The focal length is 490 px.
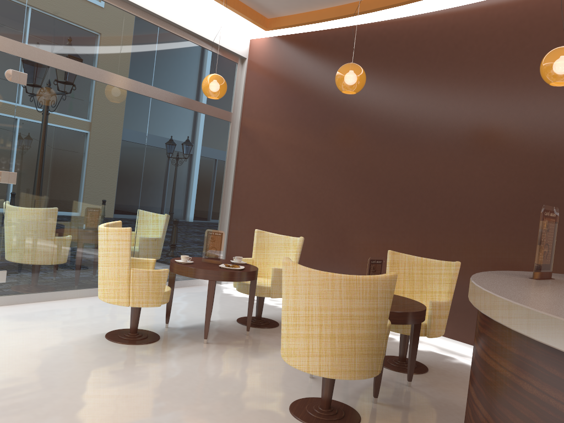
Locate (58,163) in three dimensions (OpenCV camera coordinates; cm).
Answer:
(-242, -52, 529)

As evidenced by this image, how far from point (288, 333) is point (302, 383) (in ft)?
2.88

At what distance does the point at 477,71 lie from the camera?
17.4 ft

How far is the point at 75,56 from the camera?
209 inches

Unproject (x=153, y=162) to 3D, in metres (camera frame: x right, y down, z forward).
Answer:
(-1.67, -0.64, 6.33)

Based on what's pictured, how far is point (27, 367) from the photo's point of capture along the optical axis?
3.45m

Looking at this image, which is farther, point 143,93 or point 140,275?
point 143,93

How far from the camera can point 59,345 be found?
399 cm

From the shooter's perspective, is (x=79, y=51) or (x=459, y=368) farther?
(x=79, y=51)

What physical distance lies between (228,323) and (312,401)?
2.06 metres

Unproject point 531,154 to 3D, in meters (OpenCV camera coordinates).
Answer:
(2.46, -0.56, 4.80)

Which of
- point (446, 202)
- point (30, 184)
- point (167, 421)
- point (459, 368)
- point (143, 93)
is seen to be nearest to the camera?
point (167, 421)

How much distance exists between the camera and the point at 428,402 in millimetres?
3661

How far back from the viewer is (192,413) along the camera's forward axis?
9.91 feet

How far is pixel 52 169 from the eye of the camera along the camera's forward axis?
524 cm

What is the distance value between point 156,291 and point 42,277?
1875 millimetres

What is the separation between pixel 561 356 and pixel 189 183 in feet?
19.1

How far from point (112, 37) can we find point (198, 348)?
12.1 ft

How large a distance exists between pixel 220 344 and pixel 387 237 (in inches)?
99.8

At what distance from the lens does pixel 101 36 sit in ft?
18.2

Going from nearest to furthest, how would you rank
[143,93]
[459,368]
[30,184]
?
[459,368]
[30,184]
[143,93]

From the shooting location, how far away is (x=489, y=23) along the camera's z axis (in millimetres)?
5255

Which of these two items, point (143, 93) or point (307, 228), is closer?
point (143, 93)
